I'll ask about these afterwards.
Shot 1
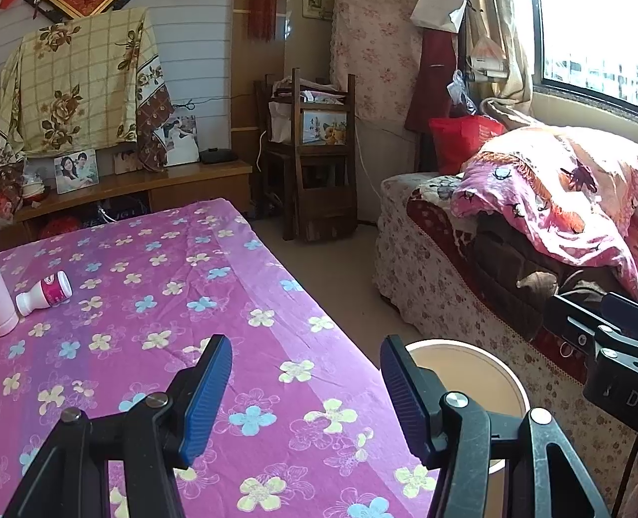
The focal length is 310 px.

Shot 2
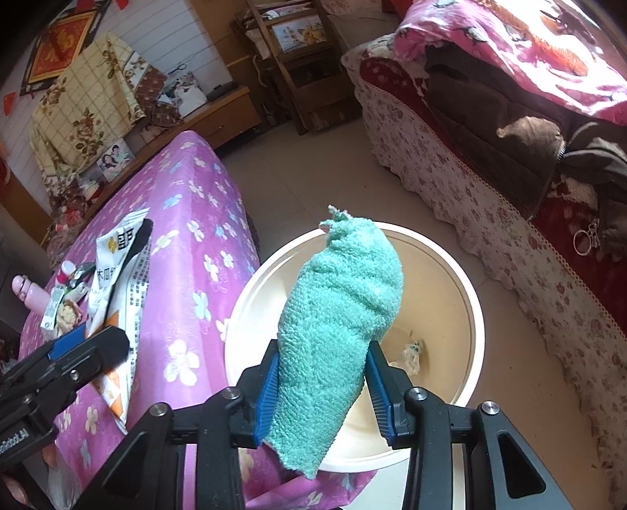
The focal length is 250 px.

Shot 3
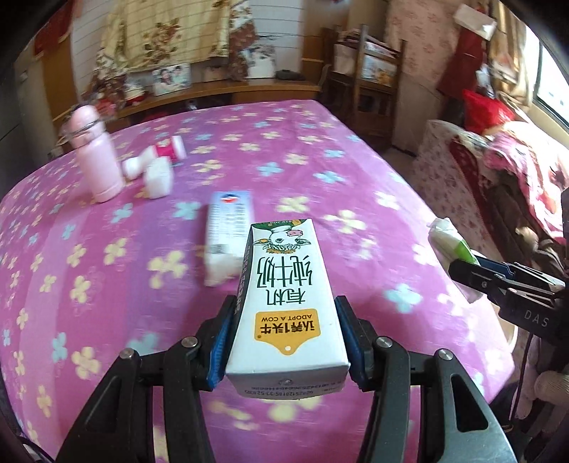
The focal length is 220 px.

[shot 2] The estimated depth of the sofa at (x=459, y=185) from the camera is 0.46 m.
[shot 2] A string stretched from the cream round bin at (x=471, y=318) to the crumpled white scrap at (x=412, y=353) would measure 0.22 m.
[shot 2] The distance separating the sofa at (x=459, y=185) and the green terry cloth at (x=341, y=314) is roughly 0.50 m.
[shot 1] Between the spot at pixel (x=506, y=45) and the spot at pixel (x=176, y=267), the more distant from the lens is the spot at pixel (x=506, y=45).
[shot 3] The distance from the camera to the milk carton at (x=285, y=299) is 0.09 m.
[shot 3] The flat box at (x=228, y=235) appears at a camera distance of 0.22 m.
